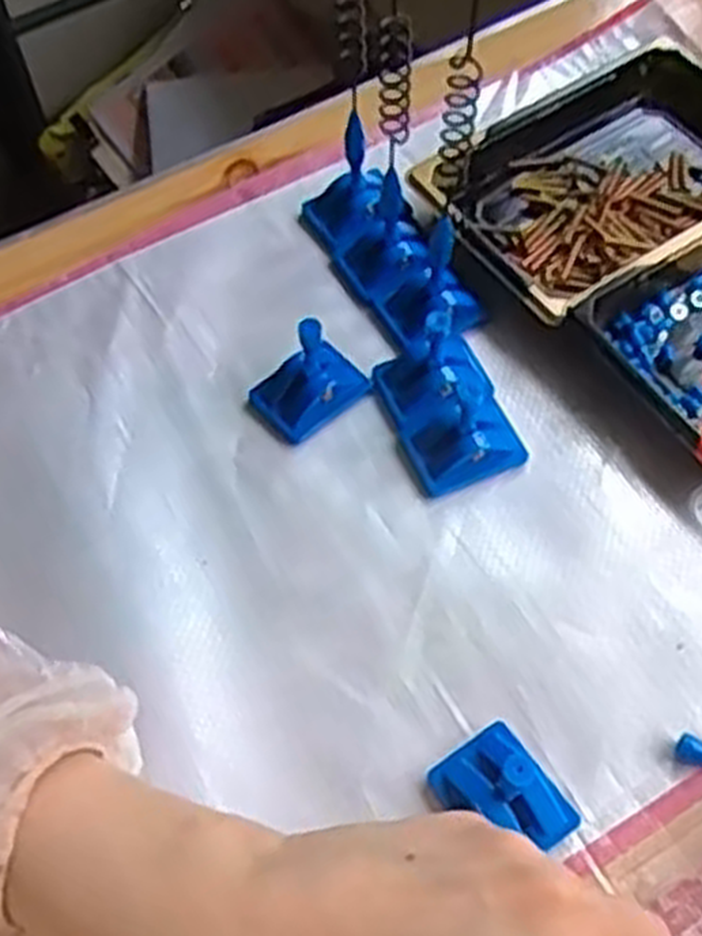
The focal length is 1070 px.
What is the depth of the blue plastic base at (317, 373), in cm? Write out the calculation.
Opposite edges: (260, 420), (339, 353)
Physical size ≈ 4.3 cm
Size in pixels = √((339 − 260)² + (420 − 353)²) = 104 px
Distance = focal length × physical size ÷ size in pixels = 1070 × 4.3 ÷ 104 = 44.2 cm
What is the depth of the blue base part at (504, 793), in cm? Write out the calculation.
Opposite edges: (461, 745), (546, 852)
Physical size ≈ 4.7 cm
Size in pixels = √((546 − 461)² + (852 − 745)²) = 137 px
Distance = focal length × physical size ÷ size in pixels = 1070 × 4.7 ÷ 137 = 36.7 cm
